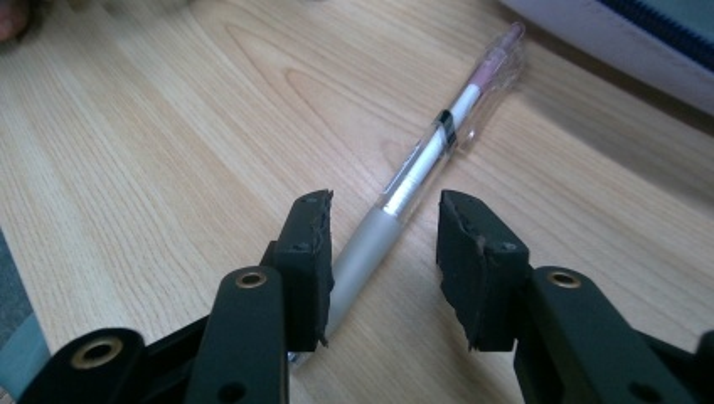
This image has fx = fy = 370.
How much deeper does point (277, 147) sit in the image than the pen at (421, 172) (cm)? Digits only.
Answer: 2.4
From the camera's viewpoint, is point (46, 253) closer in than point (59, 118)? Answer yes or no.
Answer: Yes.
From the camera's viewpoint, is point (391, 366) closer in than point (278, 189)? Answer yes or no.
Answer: Yes.
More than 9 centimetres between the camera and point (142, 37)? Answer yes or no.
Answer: Yes.
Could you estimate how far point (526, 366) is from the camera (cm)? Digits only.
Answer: 6.8
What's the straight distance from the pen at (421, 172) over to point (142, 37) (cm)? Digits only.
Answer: 16.6
